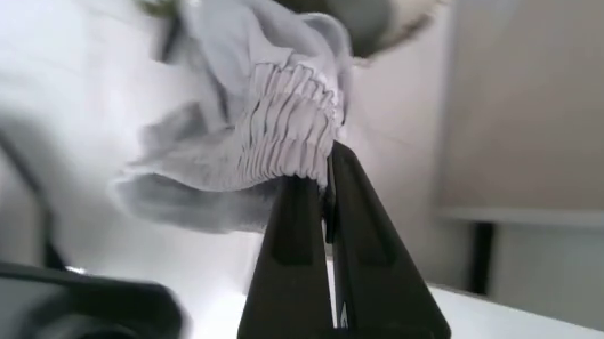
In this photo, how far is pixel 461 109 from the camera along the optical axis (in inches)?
48.62

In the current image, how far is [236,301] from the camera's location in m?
0.919

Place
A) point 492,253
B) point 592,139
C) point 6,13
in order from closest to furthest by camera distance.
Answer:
point 6,13
point 592,139
point 492,253

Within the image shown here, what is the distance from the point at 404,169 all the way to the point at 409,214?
0.468ft

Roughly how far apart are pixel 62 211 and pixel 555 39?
1.336m

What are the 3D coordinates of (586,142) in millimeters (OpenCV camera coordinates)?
(718, -70, 950)

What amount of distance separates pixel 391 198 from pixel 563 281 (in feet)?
1.622

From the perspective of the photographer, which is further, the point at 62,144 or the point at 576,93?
the point at 576,93

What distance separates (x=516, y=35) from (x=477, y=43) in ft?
0.402

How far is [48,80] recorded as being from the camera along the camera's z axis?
0.747 meters

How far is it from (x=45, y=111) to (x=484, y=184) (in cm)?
116.5

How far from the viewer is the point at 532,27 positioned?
1109mm

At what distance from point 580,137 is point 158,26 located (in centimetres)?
109.2

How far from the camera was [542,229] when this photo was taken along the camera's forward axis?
1065 millimetres

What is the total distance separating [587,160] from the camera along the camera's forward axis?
3.087ft

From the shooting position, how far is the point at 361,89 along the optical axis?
1133 mm

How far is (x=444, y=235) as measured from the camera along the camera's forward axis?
1253 millimetres

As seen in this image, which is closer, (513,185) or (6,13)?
(6,13)

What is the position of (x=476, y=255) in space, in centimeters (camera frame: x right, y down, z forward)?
(57.9, 28.5, 125.1)

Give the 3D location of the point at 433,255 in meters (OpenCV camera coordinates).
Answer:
(0.427, 0.280, 1.228)

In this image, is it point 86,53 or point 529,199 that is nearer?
point 86,53

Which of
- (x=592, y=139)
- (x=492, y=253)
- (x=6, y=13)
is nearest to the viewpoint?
(x=6, y=13)

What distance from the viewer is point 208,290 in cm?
89.0
